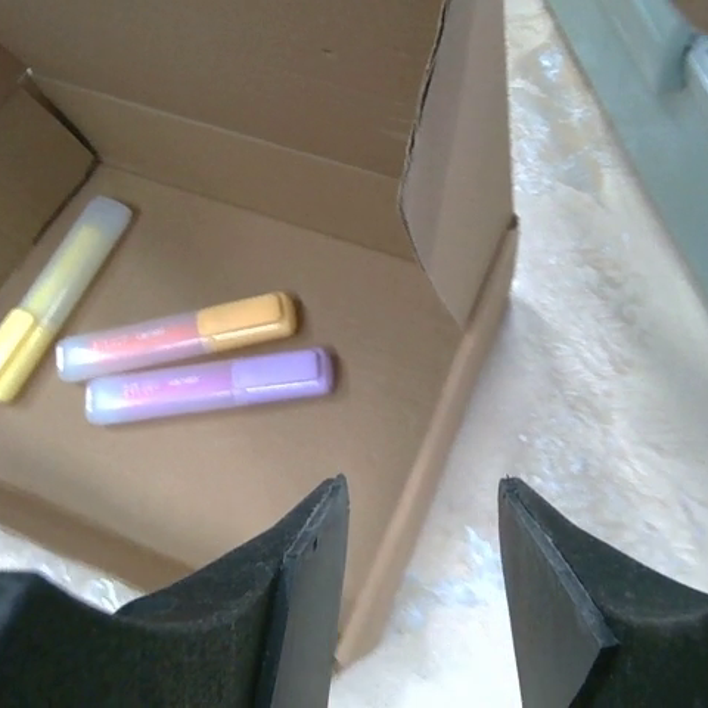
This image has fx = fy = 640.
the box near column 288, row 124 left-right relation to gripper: left
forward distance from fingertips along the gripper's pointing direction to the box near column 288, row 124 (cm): 15.8
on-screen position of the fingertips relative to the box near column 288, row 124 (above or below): below
